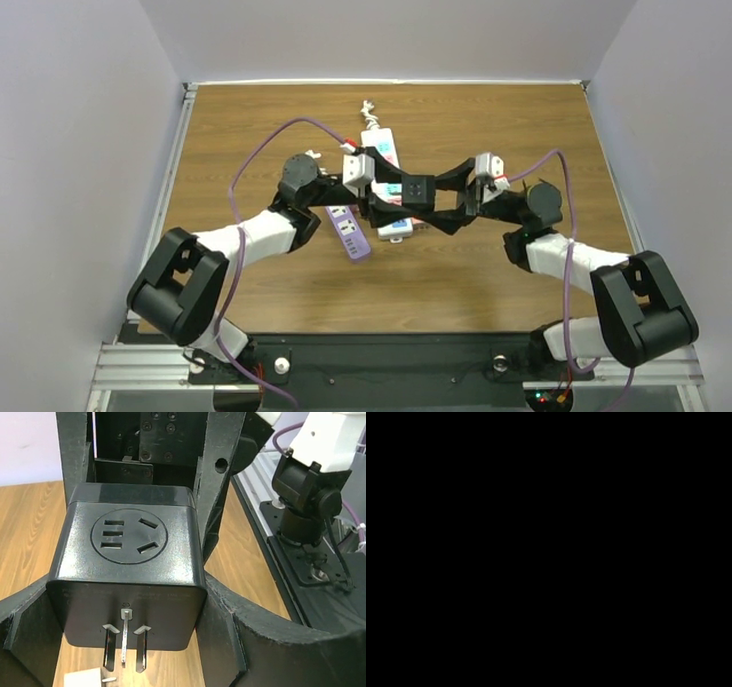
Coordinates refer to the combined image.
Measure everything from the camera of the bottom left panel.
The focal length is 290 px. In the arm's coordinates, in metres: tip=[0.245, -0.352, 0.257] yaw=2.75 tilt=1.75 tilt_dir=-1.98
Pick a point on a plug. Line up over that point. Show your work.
Plug: at (128, 545)
Going straight down, the gripper lands at: (130, 572)
Error right in the image ≈ 0.004 m
Error up in the image ≈ -0.016 m (as if seen from straight overhead; perspective puts the point's pixel above the landing spot)
Image right, in the arm's axes = (cos(yaw), sin(yaw)) = (cos(2.75), sin(2.75)) = (-0.924, 0.382)
Image up, in the arm's axes = (-sin(yaw), cos(yaw)) = (-0.382, -0.924)
Move = error right * image right + error up * image up = 0.004 * (-0.924, 0.382) + (-0.016) * (-0.382, -0.924) = (0.002, 0.016) m
Target = tip + move = (0.245, -0.352) + (0.002, 0.016) = (0.247, -0.336) m
Length of the move = sqrt(0.002^2 + 0.016^2) = 0.016 m
Lined up to begin with (within 0.02 m)? 0.016 < 0.02, so yes
